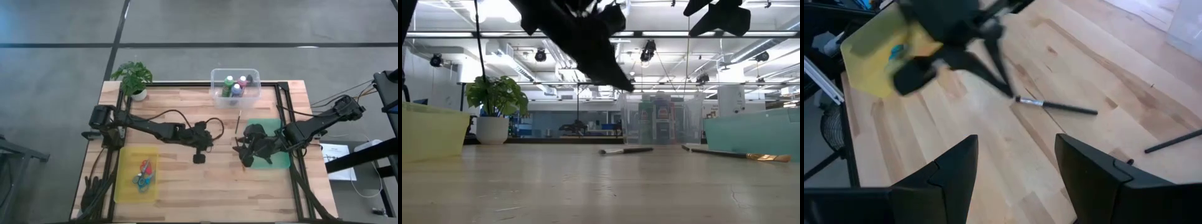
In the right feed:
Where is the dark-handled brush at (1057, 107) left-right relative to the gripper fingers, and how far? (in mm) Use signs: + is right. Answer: +78
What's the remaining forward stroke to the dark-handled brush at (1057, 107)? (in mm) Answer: 213
